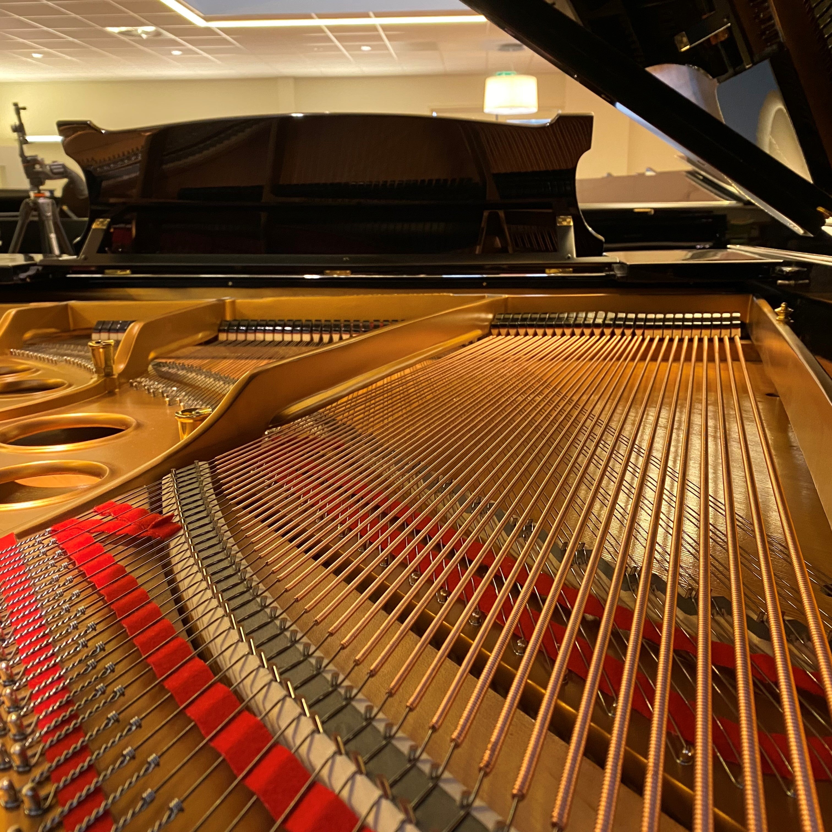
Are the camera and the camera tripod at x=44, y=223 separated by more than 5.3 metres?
no
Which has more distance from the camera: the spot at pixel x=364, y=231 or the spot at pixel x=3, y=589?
the spot at pixel x=364, y=231
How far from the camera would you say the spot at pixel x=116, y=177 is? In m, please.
3.16 metres
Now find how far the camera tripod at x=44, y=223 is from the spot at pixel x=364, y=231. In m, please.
1.17 metres
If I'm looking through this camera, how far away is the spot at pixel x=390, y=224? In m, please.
3.16 metres
